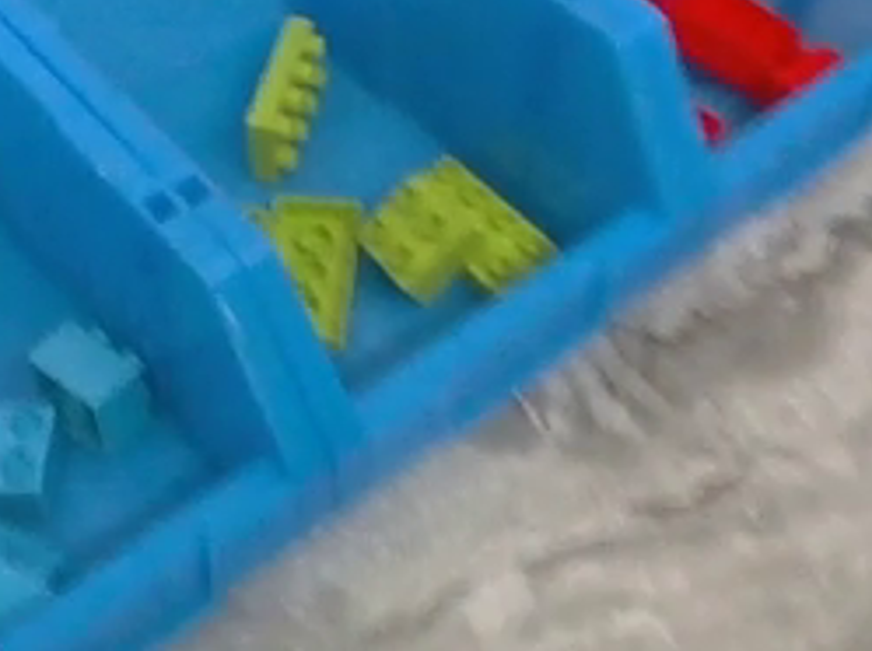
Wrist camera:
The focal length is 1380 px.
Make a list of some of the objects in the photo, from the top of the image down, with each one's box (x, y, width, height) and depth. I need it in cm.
1. yellow-green toy brick: [245, 18, 81, 164]; 52.5 cm
2. yellow-green toy brick: [431, 161, 126, 133]; 50.4 cm
3. yellow-green toy brick: [361, 168, 119, 136]; 48.9 cm
4. yellow-green toy brick: [256, 196, 108, 154]; 50.3 cm
5. light blue toy brick: [28, 322, 123, 130]; 42.8 cm

